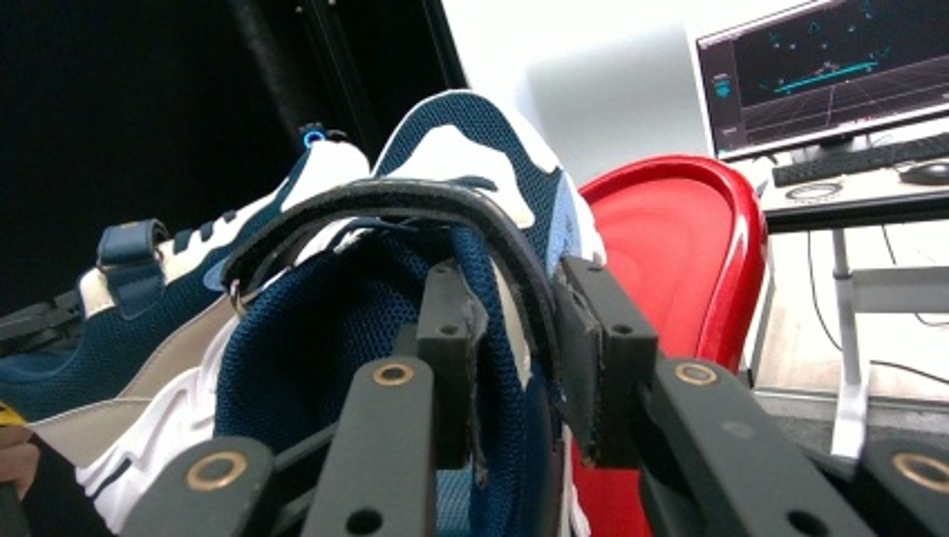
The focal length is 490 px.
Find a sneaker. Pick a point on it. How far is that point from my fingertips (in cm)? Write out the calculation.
Where the fingertips would meet: pixel (511, 296), depth ≈ 11.2 cm
Sneaker: pixel (81, 388), depth ≈ 21.6 cm
Forward = object depth - fingertip depth = 21.6 - 11.2 = 10.4 cm
Right of the fingertips ≈ -18.4 cm
Down from the fingertips ≈ 4.8 cm
Distance = √(forward² + right² + down²) = √(10.4² + (-18.4)² + 4.8²) = 21.7 cm
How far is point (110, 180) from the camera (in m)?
1.017
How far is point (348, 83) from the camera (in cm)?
141.4
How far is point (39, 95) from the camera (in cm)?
94.0
